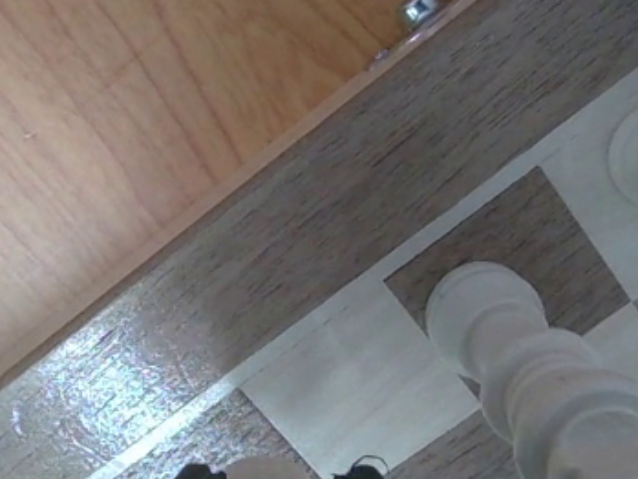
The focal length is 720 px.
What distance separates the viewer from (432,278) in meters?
0.120

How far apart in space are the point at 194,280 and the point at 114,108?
39mm

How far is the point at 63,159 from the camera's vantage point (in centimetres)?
13.3

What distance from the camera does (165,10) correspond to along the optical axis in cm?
12.8

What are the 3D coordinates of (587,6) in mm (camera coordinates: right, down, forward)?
(40, -35, 110)

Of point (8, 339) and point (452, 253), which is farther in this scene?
point (8, 339)

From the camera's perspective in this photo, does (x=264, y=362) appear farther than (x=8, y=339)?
No

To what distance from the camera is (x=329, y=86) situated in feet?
0.441

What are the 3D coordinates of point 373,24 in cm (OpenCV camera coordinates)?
(1.0, -3.9, 13.2)

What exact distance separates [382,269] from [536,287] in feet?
0.086

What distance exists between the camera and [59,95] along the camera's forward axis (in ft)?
0.428

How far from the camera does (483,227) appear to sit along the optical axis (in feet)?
0.387

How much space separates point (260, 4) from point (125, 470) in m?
0.087

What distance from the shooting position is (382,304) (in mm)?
120

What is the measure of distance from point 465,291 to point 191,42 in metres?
0.066

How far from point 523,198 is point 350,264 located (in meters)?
0.030

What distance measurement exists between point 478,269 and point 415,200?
0.015m

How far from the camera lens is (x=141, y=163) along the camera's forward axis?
0.135 m

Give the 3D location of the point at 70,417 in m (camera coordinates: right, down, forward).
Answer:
(-0.043, 0.031, 0.121)

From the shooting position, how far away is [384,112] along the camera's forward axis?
0.112 metres
